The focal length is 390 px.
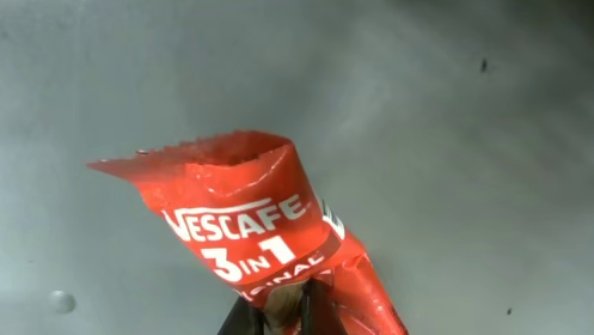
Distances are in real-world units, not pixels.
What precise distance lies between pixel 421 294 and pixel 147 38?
0.124m

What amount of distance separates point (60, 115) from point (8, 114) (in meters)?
0.014

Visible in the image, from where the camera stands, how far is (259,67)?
0.110m

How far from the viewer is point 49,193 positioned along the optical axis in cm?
11.3

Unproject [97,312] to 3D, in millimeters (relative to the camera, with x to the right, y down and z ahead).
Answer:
(-67, 49, 128)

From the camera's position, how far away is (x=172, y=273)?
0.415ft

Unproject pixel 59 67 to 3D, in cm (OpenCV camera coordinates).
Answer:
(-6.5, -2.7, 10.3)

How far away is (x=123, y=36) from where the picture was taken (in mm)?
103

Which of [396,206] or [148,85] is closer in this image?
[148,85]

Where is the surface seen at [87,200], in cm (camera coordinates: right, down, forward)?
(-6.4, 1.0, 11.5)

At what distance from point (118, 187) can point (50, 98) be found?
3.1cm

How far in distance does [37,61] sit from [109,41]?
20 mm

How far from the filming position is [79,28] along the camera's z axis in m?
0.100

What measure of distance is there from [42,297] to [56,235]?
0.024m

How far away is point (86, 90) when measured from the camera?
105 millimetres

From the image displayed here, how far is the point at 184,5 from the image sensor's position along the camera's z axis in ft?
0.335

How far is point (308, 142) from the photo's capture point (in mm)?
119

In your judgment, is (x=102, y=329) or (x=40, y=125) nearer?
(x=40, y=125)

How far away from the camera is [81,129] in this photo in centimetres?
10.9
